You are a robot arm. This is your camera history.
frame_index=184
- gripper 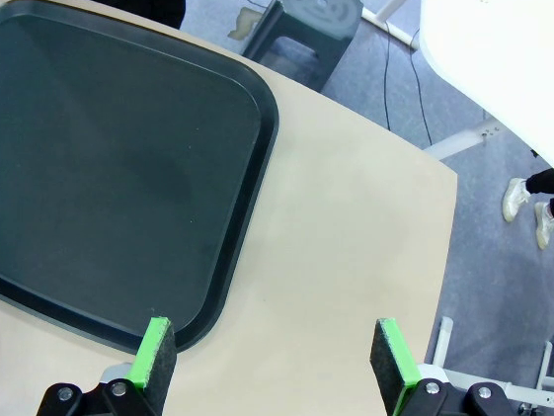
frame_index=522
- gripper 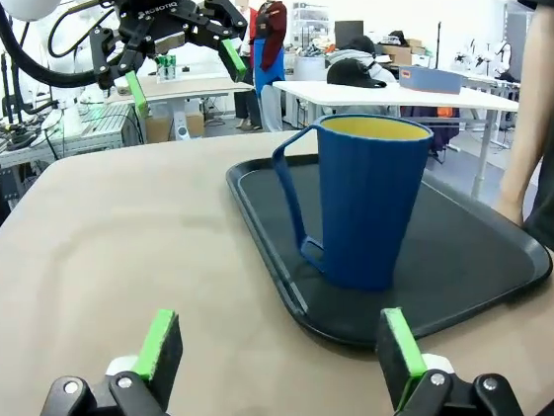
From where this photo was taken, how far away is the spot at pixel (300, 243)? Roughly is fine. 29 cm
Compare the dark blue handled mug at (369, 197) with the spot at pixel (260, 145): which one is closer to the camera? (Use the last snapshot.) the dark blue handled mug at (369, 197)
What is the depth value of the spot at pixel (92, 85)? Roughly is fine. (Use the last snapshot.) 203 cm
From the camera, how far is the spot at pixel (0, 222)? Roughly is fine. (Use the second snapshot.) 175 cm
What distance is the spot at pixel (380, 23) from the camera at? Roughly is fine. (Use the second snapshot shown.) 420 cm
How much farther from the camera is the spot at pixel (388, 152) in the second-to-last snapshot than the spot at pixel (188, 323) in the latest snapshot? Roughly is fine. 14 cm
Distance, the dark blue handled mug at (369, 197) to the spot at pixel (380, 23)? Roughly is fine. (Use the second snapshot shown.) 487 cm
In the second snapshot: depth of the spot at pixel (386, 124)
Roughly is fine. 25 cm
